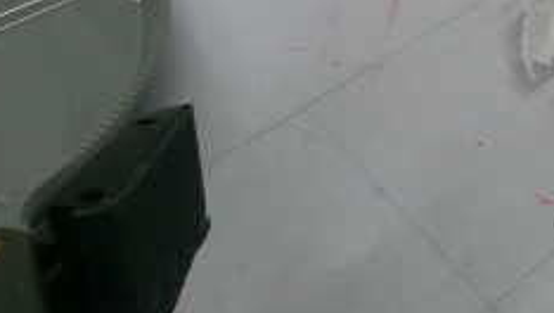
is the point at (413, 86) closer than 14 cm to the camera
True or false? False.
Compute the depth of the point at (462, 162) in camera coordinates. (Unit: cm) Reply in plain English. The point at (462, 162) appears at a camera distance of 17 cm.
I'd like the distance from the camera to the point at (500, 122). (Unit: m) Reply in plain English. The distance between the lens and the point at (500, 122) is 0.17 m.
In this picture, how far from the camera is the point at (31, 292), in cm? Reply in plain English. In camera coordinates, the point at (31, 292) has a depth of 7 cm.
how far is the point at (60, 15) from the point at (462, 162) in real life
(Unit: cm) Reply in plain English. Measured point to point, the point at (462, 162) and the point at (60, 15) are 17 cm apart.
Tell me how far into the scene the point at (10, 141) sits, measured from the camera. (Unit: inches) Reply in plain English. The camera sees the point at (10, 141) at a depth of 8 in.
